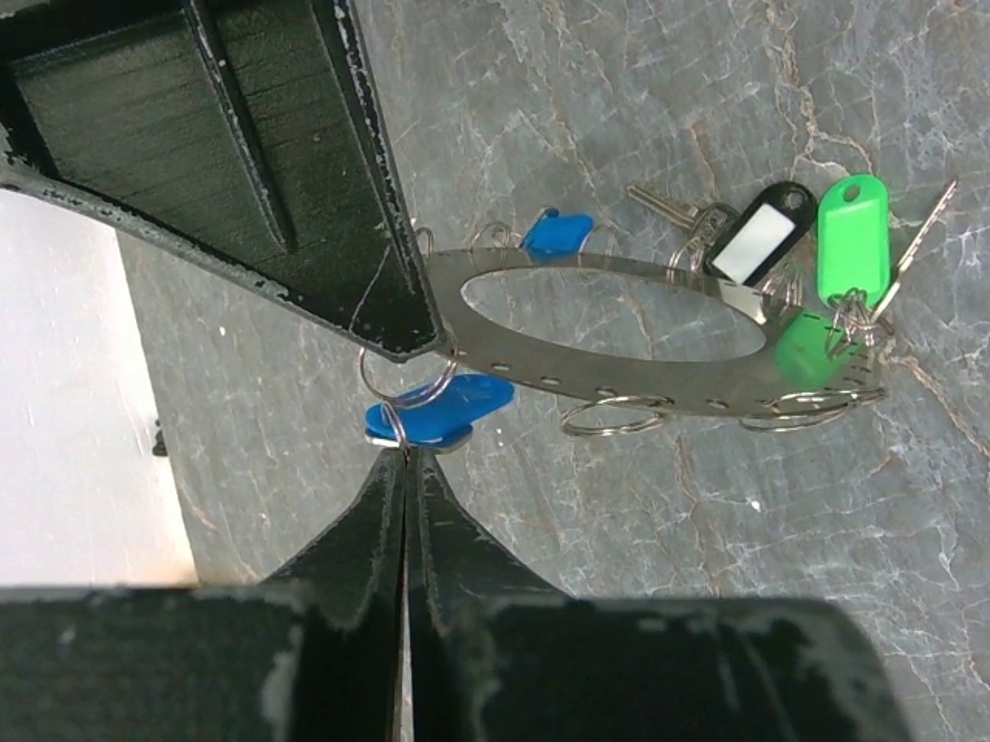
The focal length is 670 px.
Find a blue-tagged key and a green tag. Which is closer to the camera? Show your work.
Blue-tagged key: pixel (435, 424), depth ≈ 15.6 cm
Green tag: pixel (854, 263), depth ≈ 22.8 cm
Compare the depths: 15.6 < 22.8
Closer to the camera: blue-tagged key
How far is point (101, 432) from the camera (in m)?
0.641
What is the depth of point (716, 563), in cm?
30.1
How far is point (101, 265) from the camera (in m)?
0.638
